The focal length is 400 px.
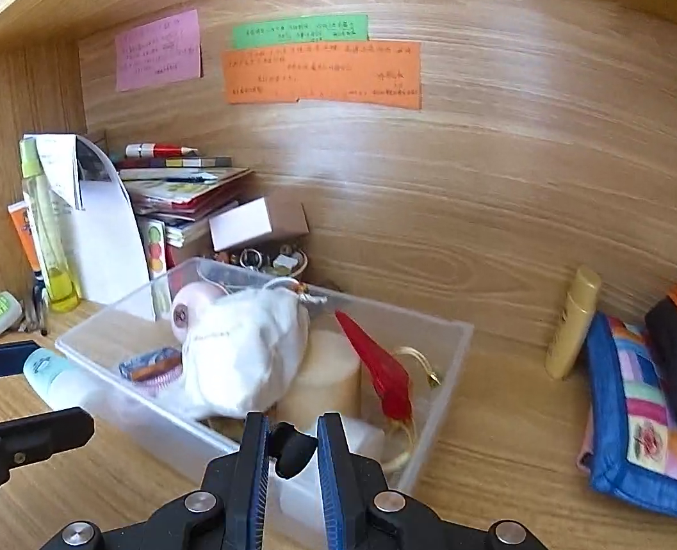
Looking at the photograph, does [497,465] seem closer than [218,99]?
Yes

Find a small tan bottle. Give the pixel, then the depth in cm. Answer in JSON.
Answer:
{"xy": [574, 320], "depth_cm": 29.9}

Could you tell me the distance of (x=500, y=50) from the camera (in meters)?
0.28

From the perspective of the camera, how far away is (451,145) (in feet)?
1.11

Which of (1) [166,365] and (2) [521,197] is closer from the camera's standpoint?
(1) [166,365]

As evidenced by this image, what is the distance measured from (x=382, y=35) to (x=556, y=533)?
0.41 m

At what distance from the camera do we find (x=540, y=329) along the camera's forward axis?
0.37m

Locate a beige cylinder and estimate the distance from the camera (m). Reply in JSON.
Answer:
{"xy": [327, 384], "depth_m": 0.222}

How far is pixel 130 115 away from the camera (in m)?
0.45

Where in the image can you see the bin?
(449, 365)

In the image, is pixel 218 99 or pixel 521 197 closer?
pixel 521 197

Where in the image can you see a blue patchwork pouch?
(641,422)

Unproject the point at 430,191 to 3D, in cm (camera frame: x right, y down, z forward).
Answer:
(8.8, -8.0, 36.3)

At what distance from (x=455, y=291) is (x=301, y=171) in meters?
0.20

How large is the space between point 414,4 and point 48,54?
0.47 metres

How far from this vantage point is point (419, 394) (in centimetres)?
28.7

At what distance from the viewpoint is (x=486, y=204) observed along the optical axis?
34.6cm

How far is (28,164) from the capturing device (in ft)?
1.07

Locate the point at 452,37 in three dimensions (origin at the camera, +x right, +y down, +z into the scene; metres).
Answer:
(0.105, -0.210, 0.293)

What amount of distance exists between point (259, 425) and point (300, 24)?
37.0 cm

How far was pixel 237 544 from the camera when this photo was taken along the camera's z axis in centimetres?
5.8
